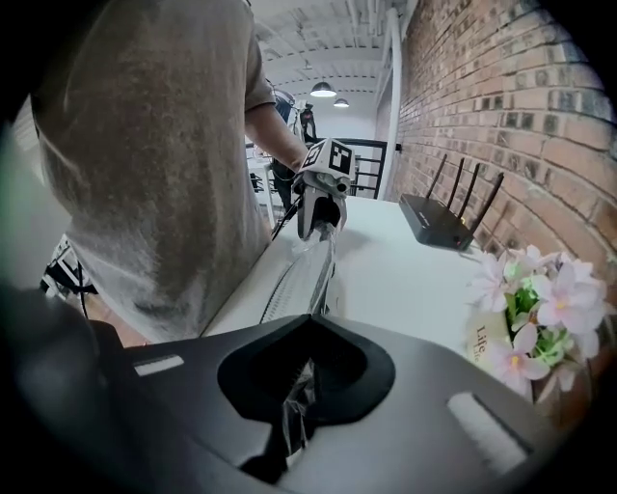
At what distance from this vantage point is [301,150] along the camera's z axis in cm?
31.6

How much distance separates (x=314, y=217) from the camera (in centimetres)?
26.3

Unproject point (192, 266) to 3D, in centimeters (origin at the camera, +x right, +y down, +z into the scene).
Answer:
(-15.0, 2.9, 15.2)

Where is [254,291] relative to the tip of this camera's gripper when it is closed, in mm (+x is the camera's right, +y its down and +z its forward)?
(-95, 32, 134)

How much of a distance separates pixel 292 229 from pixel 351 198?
0.296 meters

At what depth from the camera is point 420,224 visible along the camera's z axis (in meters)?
0.318

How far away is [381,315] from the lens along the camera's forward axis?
0.200 meters

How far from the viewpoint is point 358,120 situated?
3352 millimetres

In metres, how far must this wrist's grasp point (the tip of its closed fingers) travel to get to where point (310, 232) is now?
0.162

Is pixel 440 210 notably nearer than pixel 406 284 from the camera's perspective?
No

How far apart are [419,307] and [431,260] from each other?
5.44 inches

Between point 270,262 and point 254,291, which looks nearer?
point 254,291

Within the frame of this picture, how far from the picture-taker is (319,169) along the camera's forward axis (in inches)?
9.33

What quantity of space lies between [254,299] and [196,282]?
10.0cm

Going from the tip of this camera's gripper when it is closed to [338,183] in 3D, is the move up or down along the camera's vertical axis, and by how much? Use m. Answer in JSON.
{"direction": "up", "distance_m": 0.166}

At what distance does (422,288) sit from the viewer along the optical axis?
227 mm

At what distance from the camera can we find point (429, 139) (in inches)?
25.62

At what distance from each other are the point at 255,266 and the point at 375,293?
235 mm

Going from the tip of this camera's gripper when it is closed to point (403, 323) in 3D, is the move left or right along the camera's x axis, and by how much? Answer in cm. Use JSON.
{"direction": "right", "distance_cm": 14.9}

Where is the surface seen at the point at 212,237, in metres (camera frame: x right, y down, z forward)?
(-0.134, -0.008, 0.175)

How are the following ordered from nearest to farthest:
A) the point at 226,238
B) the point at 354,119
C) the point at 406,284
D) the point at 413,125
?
the point at 226,238, the point at 406,284, the point at 413,125, the point at 354,119

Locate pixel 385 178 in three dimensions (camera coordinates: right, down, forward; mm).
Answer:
(823, -724, 1438)

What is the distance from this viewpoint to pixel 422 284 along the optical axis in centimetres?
23.5

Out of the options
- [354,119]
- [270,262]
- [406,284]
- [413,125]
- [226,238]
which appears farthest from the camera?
[354,119]

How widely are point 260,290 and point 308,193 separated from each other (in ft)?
0.635

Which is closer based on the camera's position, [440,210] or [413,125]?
[440,210]

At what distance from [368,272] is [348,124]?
4933mm
